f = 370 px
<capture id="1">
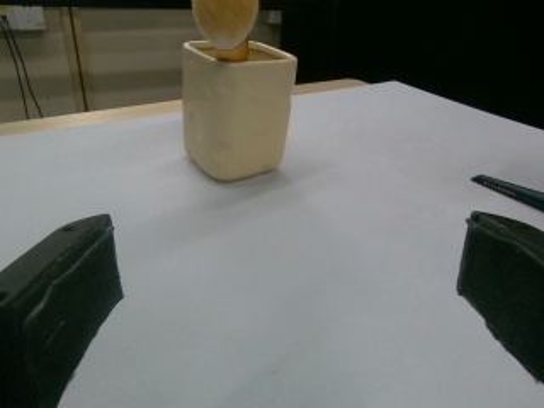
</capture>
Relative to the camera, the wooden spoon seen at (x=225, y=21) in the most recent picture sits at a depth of 24 cm.
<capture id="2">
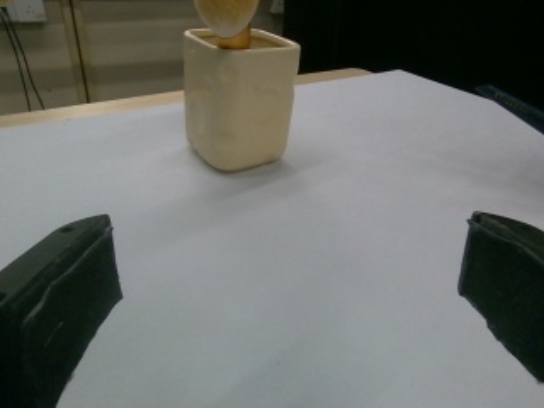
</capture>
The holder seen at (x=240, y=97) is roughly 10 cm across.
